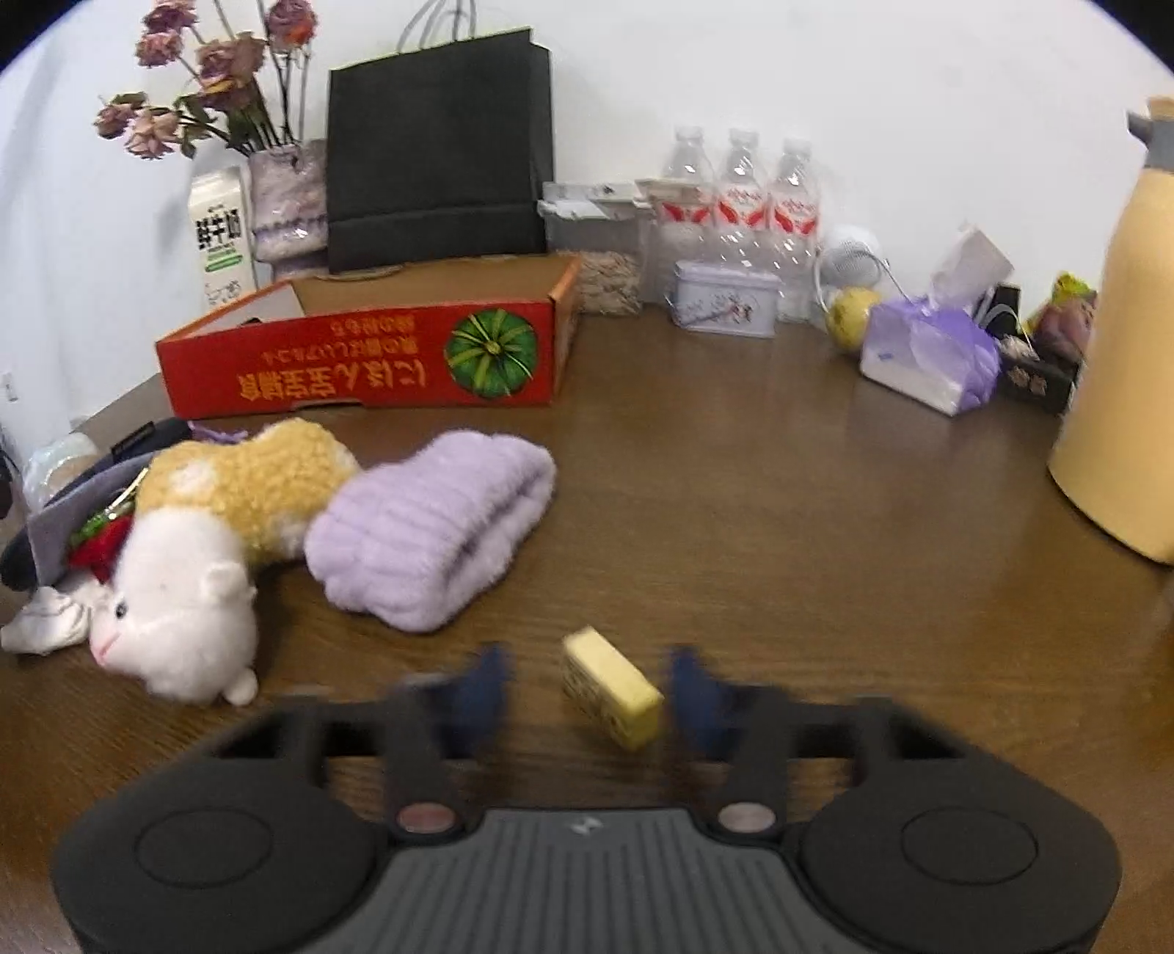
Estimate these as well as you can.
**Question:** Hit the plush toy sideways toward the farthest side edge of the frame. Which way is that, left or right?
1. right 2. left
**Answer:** 1

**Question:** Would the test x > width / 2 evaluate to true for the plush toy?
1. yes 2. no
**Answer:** 2

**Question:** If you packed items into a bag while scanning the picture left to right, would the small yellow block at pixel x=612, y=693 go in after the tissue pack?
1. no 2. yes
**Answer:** 1

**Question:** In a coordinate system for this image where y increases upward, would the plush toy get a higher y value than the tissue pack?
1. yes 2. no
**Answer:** 2

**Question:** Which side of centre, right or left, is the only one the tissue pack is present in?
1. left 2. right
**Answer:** 2

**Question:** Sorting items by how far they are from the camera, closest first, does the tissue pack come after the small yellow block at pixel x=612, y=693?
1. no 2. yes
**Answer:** 2

